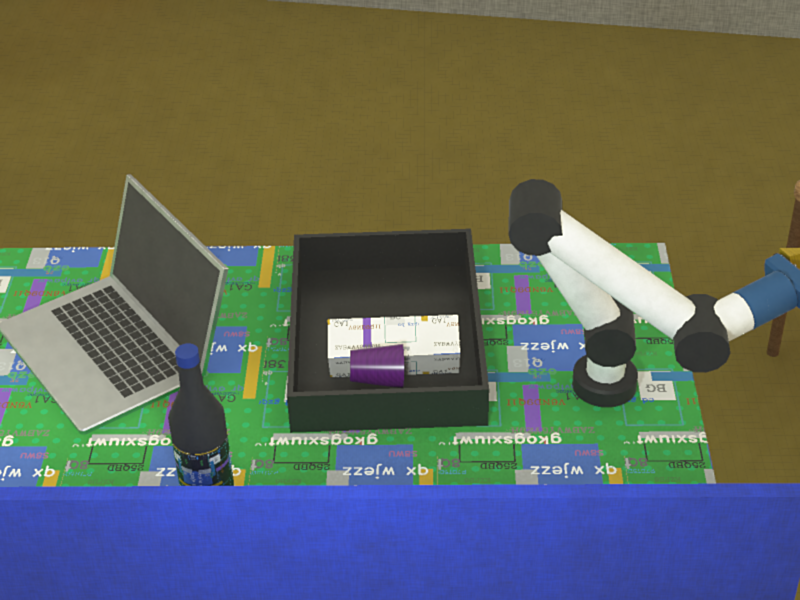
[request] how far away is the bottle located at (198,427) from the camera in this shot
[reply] approx. 6.3ft
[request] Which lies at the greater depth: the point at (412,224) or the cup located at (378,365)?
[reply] the point at (412,224)
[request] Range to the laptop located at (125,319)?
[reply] approx. 7.8ft
